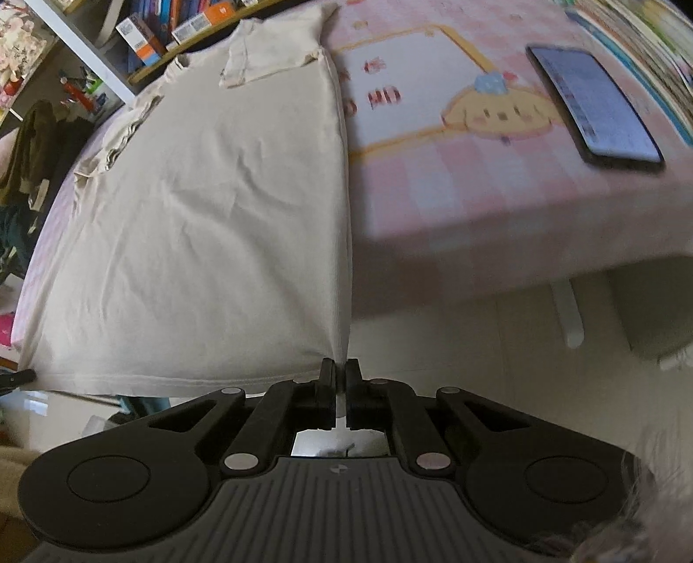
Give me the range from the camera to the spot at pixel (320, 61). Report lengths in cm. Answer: The spot at pixel (320, 61) sits about 30.8 cm away.
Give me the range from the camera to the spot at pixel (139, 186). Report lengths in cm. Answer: The spot at pixel (139, 186) sits about 33.5 cm away.
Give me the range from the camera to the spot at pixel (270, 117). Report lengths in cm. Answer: The spot at pixel (270, 117) sits about 29.2 cm away.
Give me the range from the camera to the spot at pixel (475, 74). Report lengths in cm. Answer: The spot at pixel (475, 74) sits about 24.3 cm away.
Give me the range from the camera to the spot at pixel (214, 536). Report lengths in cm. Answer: The spot at pixel (214, 536) sits about 3.4 cm away.
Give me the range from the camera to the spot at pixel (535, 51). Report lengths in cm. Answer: The spot at pixel (535, 51) sits about 22.7 cm away.
